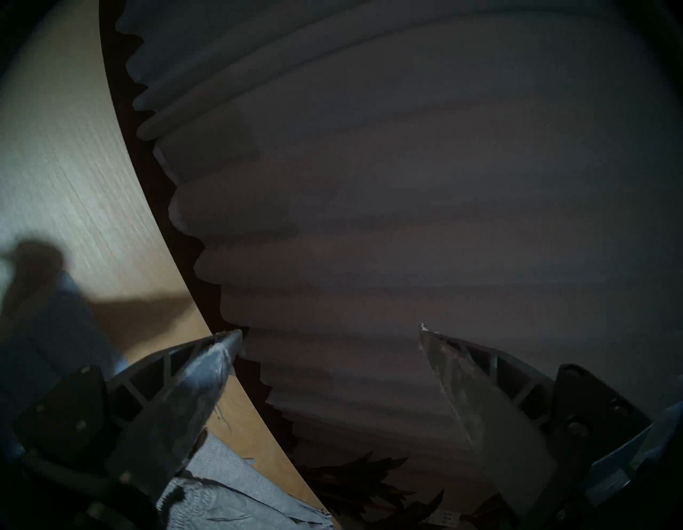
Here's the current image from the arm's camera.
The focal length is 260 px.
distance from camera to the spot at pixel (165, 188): 96.1 cm
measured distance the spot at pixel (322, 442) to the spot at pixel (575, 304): 139.8 cm
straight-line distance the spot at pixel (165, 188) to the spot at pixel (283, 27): 74.2 cm
